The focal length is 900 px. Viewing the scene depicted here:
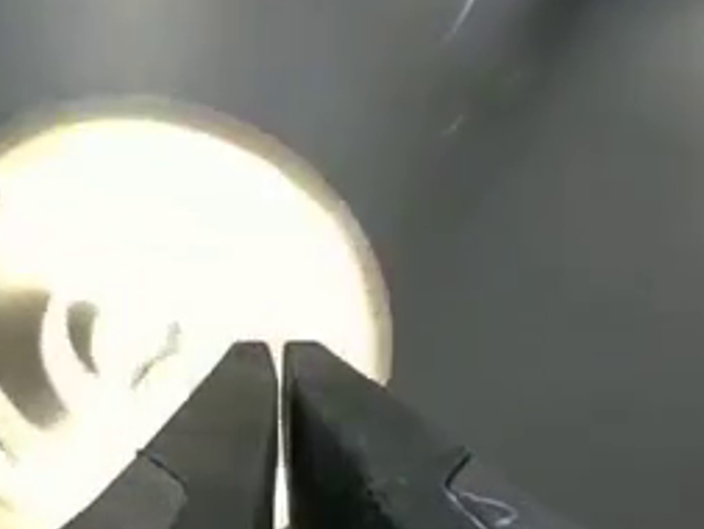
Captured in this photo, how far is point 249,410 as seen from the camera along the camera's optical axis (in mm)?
83

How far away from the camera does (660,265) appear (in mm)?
240

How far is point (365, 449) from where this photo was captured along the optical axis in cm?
7.7

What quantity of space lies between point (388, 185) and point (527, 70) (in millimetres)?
64

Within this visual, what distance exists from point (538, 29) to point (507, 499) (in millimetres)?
227

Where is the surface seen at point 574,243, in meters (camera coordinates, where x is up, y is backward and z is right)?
(0.006, -0.236, 0.054)

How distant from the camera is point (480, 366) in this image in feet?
0.685

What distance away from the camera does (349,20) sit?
0.255 meters

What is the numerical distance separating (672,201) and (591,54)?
0.171 feet

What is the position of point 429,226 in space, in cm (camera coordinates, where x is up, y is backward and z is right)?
(0.9, -22.5, 1.8)

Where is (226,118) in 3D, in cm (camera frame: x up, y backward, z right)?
(3.7, -22.4, -3.2)

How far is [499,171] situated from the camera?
24.1 cm

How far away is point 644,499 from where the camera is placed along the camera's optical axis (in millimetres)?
204

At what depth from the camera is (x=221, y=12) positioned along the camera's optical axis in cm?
24.3

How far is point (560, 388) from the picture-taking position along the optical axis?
0.212m
